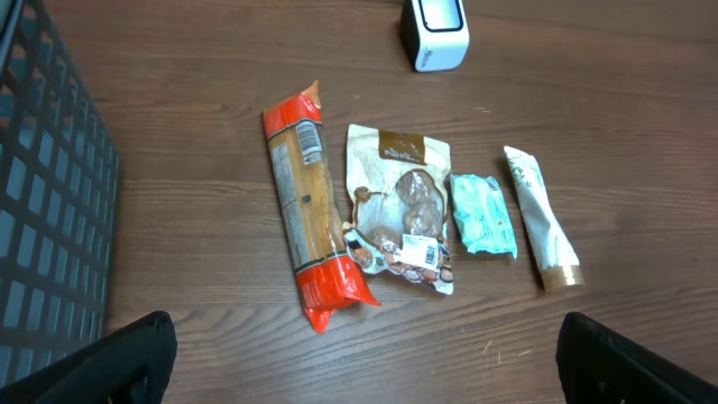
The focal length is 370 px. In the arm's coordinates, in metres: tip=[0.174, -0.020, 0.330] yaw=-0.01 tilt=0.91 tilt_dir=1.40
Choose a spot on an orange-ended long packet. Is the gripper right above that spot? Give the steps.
Orange-ended long packet: pixel (330, 276)
Where the gripper would land: (296, 362)
Offset right in the image: about 0.026 m
Offset up in the image: about 0.084 m
Image right, in the arm's axes = (cos(yaw), sin(yaw)) = (cos(-0.01), sin(-0.01)) = (1.000, -0.010)
Image up, in the arm's axes = (-sin(yaw), cos(yaw)) = (0.010, 1.000)
Move = offset right * image right + offset up * image up = 0.026 * (1.000, -0.010) + 0.084 * (0.010, 1.000) = (0.027, 0.084) m
New position = tip + move = (0.174, -0.020) + (0.027, 0.084) = (0.201, 0.064) m
Distance to move = sqrt(0.027^2 + 0.084^2) = 0.088 m
Lined up (within 0.02 m)? 0.088 >= 0.02, so no
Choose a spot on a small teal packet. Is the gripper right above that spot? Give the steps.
Small teal packet: pixel (479, 205)
Where the gripper would land: (296, 362)
Offset right in the image: about 0.227 m
Offset up in the image: about 0.197 m
Image right, in the arm's axes = (cos(yaw), sin(yaw)) = (cos(-0.01), sin(-0.01)) = (1.000, -0.010)
Image up, in the arm's axes = (-sin(yaw), cos(yaw)) = (0.010, 1.000)
Move = offset right * image right + offset up * image up = 0.227 * (1.000, -0.010) + 0.197 * (0.010, 1.000) = (0.229, 0.195) m
New position = tip + move = (0.174, -0.020) + (0.229, 0.195) = (0.403, 0.175) m
Distance to move = sqrt(0.229^2 + 0.195^2) = 0.301 m
Lined up (within 0.02 m)? 0.301 >= 0.02, so no
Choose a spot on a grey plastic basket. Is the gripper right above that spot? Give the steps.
Grey plastic basket: pixel (58, 153)
Where the gripper would land: (296, 362)
Offset right in the image: about -0.194 m
Offset up in the image: about 0.136 m
Image right, in the arm's axes = (cos(yaw), sin(yaw)) = (cos(-0.01), sin(-0.01)) = (1.000, -0.010)
Image up, in the arm's axes = (-sin(yaw), cos(yaw)) = (0.010, 1.000)
Move = offset right * image right + offset up * image up = -0.194 * (1.000, -0.010) + 0.136 * (0.010, 1.000) = (-0.193, 0.138) m
New position = tip + move = (0.174, -0.020) + (-0.193, 0.138) = (-0.019, 0.118) m
Distance to move = sqrt((-0.193)^2 + 0.138^2) = 0.237 m
Lined up (within 0.02 m)? 0.237 >= 0.02, so no
